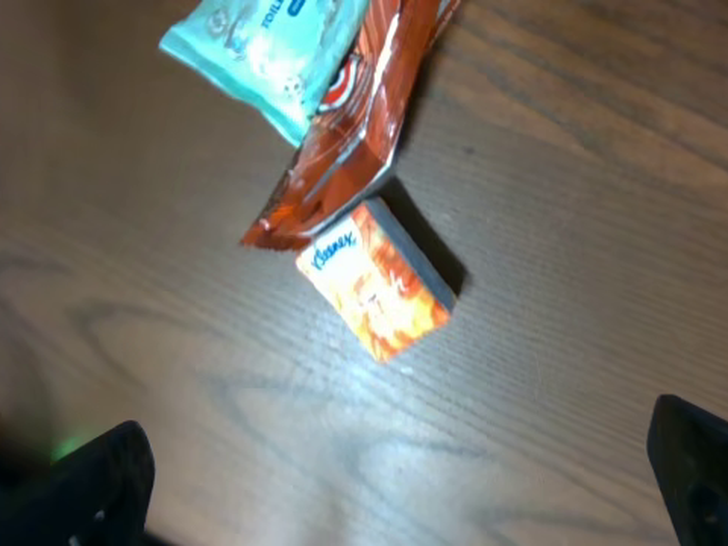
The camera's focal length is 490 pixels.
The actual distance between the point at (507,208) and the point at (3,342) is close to 387 mm.
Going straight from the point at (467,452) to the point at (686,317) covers 144 mm.
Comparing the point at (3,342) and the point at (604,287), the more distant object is the point at (3,342).
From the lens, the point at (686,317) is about 239 mm away.
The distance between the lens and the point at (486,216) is 253 mm.
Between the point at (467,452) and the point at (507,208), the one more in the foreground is the point at (507,208).
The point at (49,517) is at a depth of 70 mm.
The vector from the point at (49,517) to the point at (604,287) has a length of 245 mm.
